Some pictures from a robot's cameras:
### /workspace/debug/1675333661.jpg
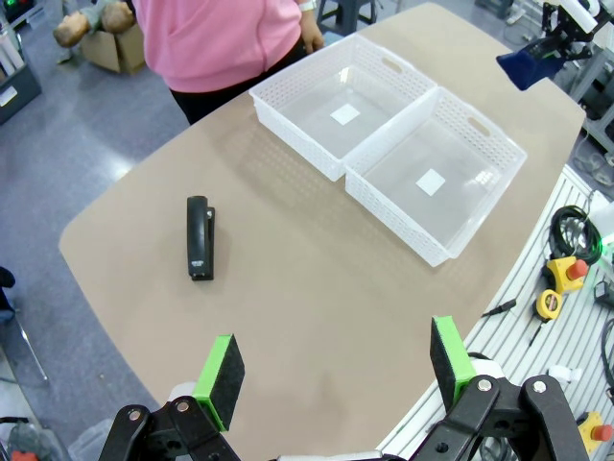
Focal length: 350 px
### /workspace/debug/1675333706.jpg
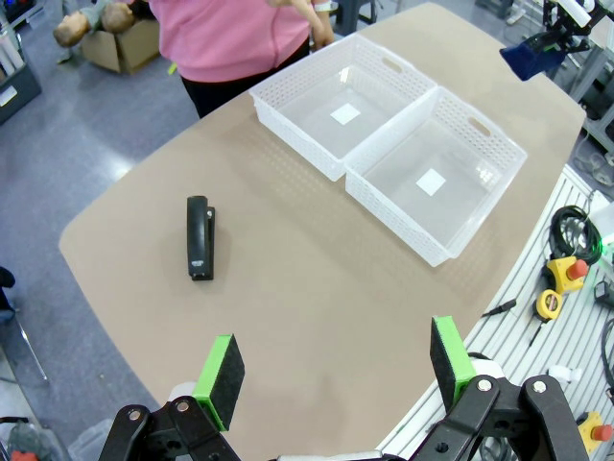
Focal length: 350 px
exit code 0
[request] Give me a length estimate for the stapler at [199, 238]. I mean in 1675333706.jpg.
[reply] 11.9 cm
